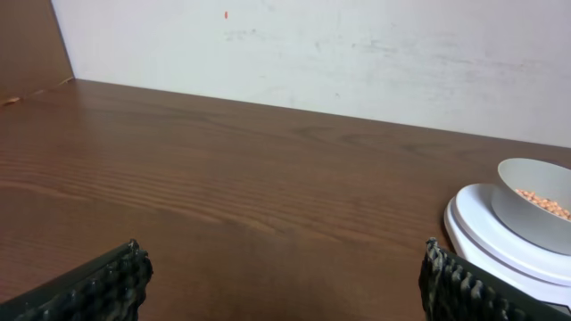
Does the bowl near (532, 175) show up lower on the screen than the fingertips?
No

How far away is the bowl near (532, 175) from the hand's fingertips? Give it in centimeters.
38.6

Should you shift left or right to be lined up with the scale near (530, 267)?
right

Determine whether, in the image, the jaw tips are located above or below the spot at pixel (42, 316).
Above

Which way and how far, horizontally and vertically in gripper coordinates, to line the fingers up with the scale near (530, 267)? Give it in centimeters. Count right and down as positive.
(23.2, 13.9)

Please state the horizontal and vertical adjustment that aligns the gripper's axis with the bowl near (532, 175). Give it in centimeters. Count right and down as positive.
(29.4, 9.5)

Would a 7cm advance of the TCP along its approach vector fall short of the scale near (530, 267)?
Yes

